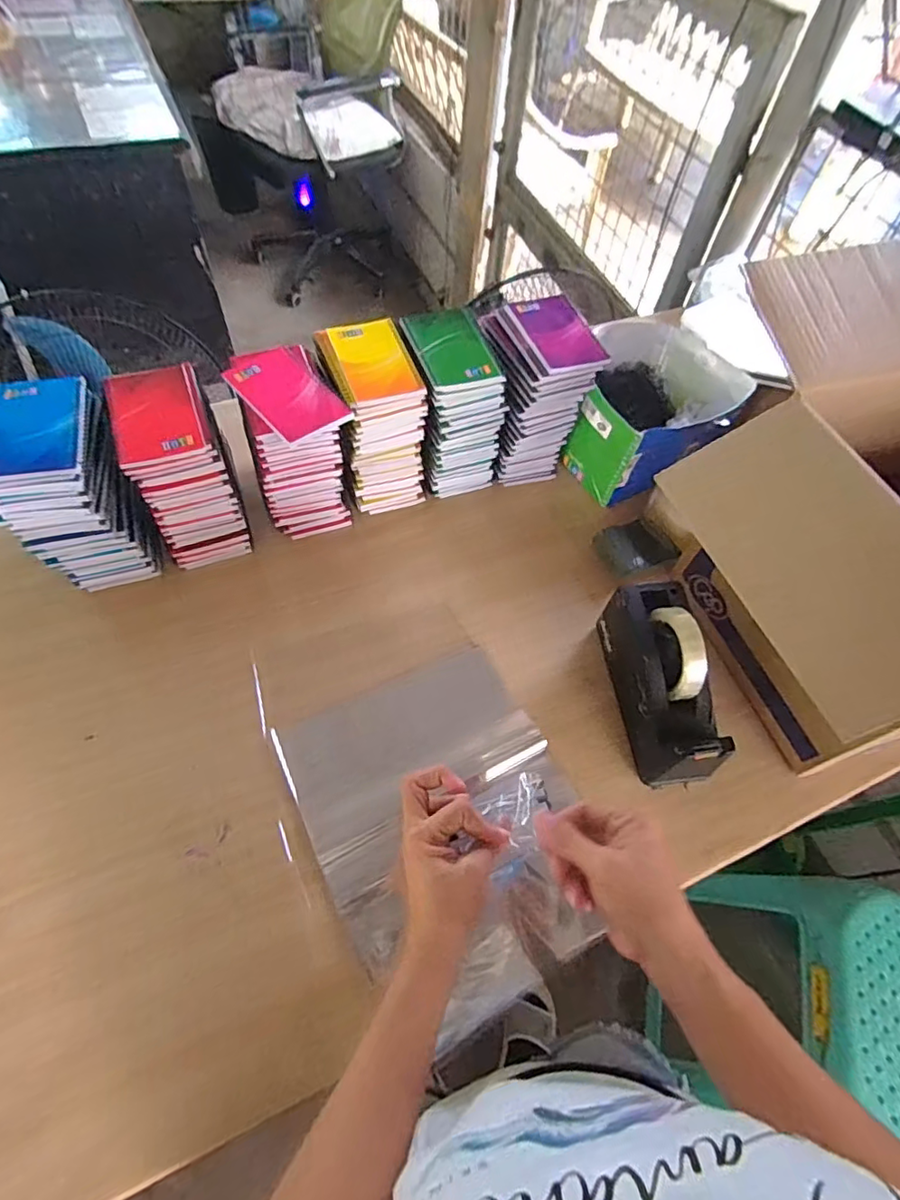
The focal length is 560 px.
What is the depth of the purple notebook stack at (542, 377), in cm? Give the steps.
Edge pixels: (543, 296), (542, 480)
Physical size: about 25.5 cm
Size in pixels = sqrt((543 - 542)^2 + (480 - 296)^2) = 184 px
Distance = focal length * physical size / size in pixels = 560 * 25.5 / 184 = 77.6 cm
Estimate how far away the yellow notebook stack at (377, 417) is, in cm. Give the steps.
Edge pixels: (360, 322), (407, 507)
Physical size: about 24.3 cm
Size in pixels = sqrt((407 - 360)^2 + (507 - 322)^2) = 191 px
Distance = focal length * physical size / size in pixels = 560 * 24.3 / 191 = 71.2 cm
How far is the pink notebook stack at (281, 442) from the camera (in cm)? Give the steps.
Edge pixels: (271, 348), (331, 532)
Physical size: about 23.2 cm
Size in pixels = sqrt((331 - 271)^2 + (532 - 348)^2) = 194 px
Distance = focal length * physical size / size in pixels = 560 * 23.2 / 194 = 67.0 cm
